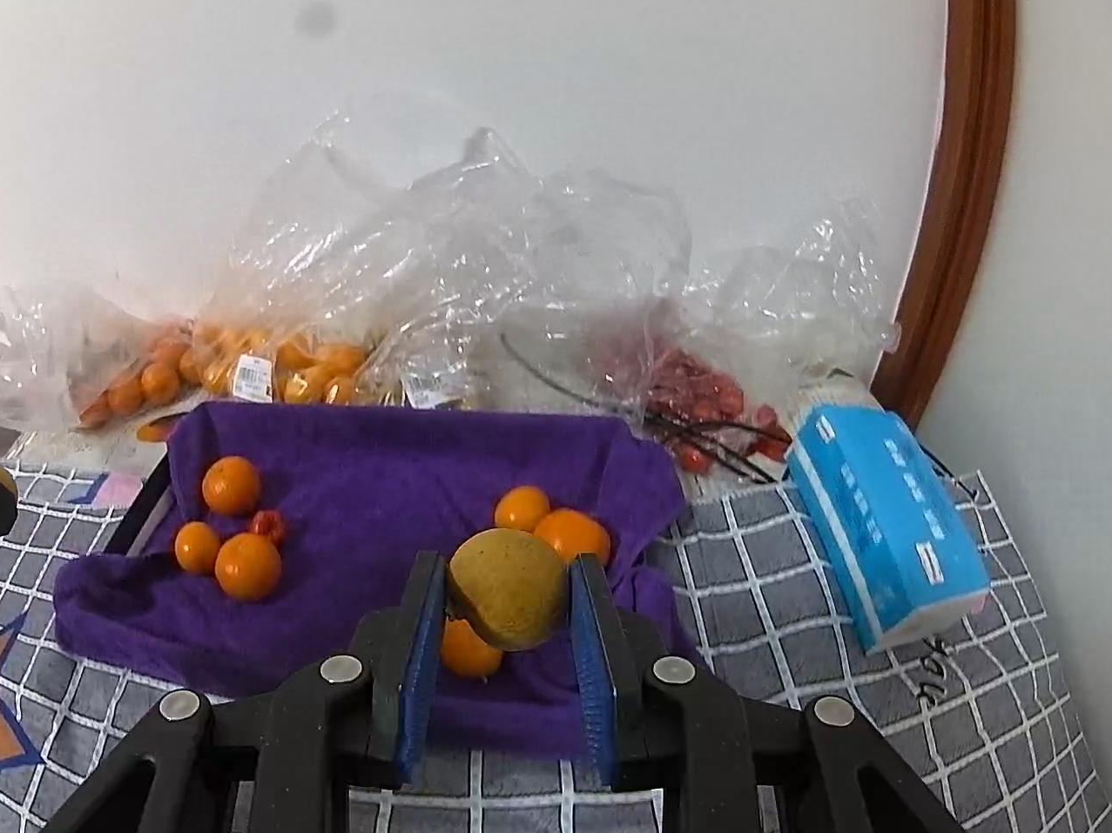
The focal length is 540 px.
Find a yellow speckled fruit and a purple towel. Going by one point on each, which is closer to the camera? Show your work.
Yellow speckled fruit: at (508, 587), depth ≈ 10.7 cm
Purple towel: at (368, 490), depth ≈ 35.0 cm
Comparison: 10.7 < 35.0
Closer to the camera: yellow speckled fruit
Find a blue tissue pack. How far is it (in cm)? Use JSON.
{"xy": [900, 548], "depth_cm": 22.6}
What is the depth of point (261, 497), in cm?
34.1
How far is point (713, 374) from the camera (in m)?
0.405
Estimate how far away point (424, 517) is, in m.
0.330
